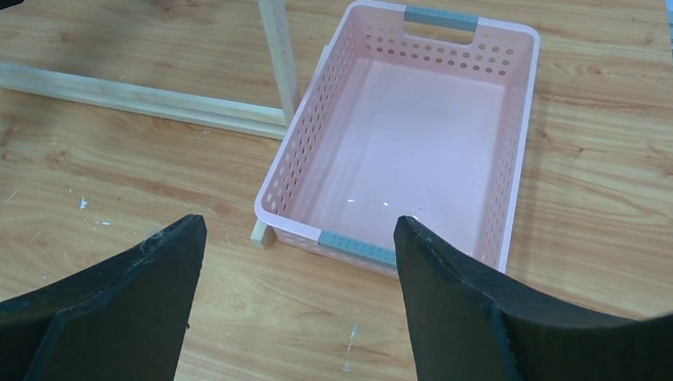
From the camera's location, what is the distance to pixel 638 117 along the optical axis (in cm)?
49.9

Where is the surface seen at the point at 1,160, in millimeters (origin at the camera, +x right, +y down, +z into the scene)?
(-414, -37, 515)

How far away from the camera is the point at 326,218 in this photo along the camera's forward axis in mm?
456

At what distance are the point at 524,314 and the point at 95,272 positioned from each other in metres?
0.085

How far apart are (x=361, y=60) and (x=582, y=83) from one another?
26.6 cm

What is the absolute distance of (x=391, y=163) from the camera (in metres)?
0.484

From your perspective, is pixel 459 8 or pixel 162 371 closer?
pixel 162 371

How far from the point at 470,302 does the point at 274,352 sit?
353mm

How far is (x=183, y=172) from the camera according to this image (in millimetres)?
494

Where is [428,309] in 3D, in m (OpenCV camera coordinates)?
(0.022, 0.028, 0.107)

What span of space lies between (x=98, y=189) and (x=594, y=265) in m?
0.524

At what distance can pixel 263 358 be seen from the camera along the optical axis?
39.7cm

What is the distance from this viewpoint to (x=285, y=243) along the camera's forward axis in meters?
0.446

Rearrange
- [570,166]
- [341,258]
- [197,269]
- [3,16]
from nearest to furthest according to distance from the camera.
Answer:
[197,269], [341,258], [570,166], [3,16]

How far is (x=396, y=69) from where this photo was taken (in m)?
0.548

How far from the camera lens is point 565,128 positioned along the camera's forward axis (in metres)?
0.496

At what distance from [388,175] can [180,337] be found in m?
0.372

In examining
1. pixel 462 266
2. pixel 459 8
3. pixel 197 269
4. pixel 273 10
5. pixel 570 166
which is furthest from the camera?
pixel 459 8

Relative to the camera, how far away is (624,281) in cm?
41.5

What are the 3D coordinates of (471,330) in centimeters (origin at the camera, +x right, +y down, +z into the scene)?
(2.3, 2.4, 7.8)

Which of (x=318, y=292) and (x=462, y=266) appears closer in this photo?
(x=462, y=266)

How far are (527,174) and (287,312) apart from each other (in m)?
0.287

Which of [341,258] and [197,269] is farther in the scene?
[341,258]
